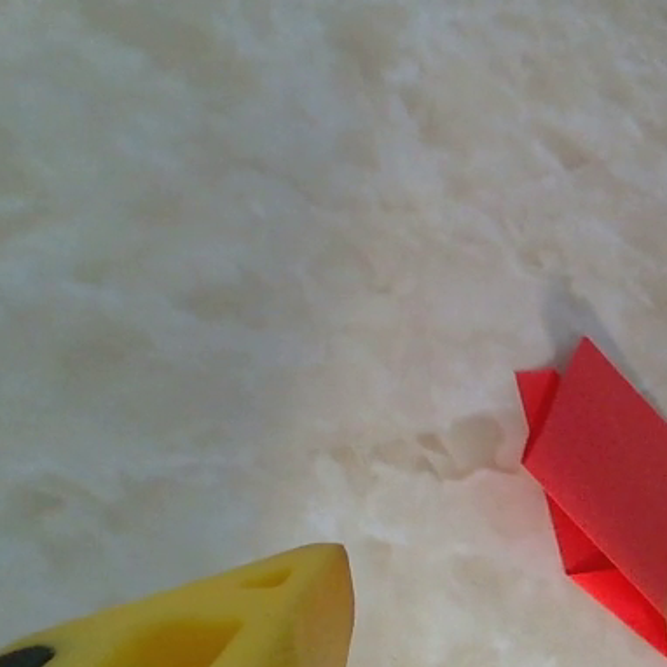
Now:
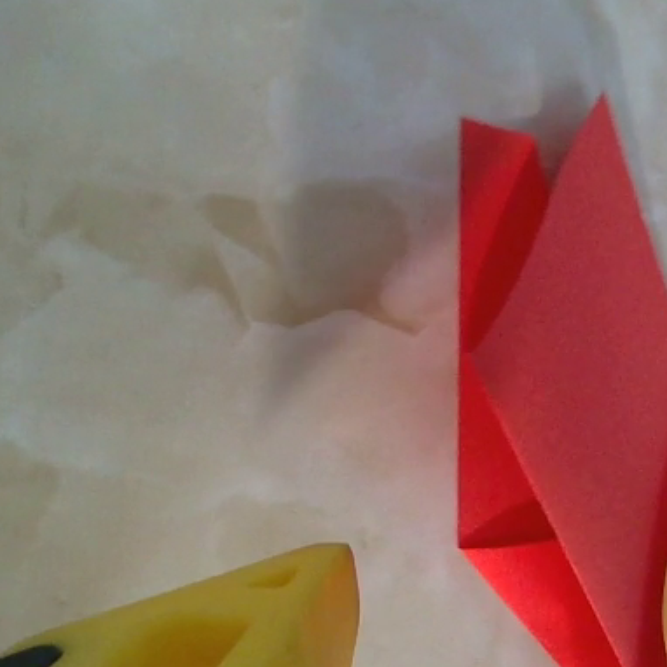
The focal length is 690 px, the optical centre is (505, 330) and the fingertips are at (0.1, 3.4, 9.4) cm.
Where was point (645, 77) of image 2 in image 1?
[615, 314]
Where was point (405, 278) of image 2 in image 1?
[505, 448]
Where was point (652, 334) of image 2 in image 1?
[659, 447]
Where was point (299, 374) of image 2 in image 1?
[468, 499]
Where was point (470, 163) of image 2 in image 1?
[523, 390]
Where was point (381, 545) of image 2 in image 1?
[523, 574]
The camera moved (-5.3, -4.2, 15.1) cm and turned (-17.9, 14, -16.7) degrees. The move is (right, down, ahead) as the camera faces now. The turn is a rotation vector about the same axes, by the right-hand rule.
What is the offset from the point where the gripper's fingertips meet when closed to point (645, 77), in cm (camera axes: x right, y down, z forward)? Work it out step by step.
Match in image 1: (615, 314)
Lens distortion: small
With the camera's turn undone = (615, 314) rotated by (17.9, -14, 16.7) degrees = (480, 102)
Parallax in x = 480 - 645 = -165 px
Pixels from centre = 480 - 505 = -25 px
Depth = (focal length · move right - pixels from centre · move ahead) / parallax = (690 · (-5.3) - (-25) · 15.1) / (-165) = (-3657 - (-377.5)) / (-165) = -3279.5 / (-165) = 19.9 cm
Right of the camera = (x - centre x) · depth / focal length = (645 - 505) · 19.9 / 690 = 4.0 cm
Down from the camera = (y - centre y) · depth / focal length = (77 - 330) · 19.9 / 690 = -7.3 cm
Offset = (right, down, depth) - fingertips = (4.0, -7.3, 19.9) - (0.1, 3.4, 9.4) = (3.9, -10.7, 10.5) cm
Between the fingers? no
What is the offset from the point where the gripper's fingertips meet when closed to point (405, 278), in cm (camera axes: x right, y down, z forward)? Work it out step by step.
Match in image 1: (505, 448)
Lens distortion: small
With the camera's turn undone = (505, 448) rotated by (17.9, -14, 16.7) degrees = (331, 202)
Parallax in y = 202 - 278 = -76 px
Pixels from centre = 202 - 330 = -128 px
Depth = (focal length · move down - pixels from centre · move ahead) / parallax = (690 · (-4.2) - (-128) · 15.1) / (-76) = (-2898 - (-1932.8)) / (-76) = -965.2 / (-76) = 12.7 cm
Right of the camera = (x - centre x) · depth / focal length = (405 - 505) · 12.7 / 690 = -1.8 cm
Down from the camera = (y - centre y) · depth / focal length = (278 - 330) · 12.7 / 690 = -1.0 cm
Offset = (right, down, depth) - fingertips = (-1.8, -1.0, 12.7) - (0.1, 3.4, 9.4) = (-1.9, -4.4, 3.3) cm
Between the fingers? no
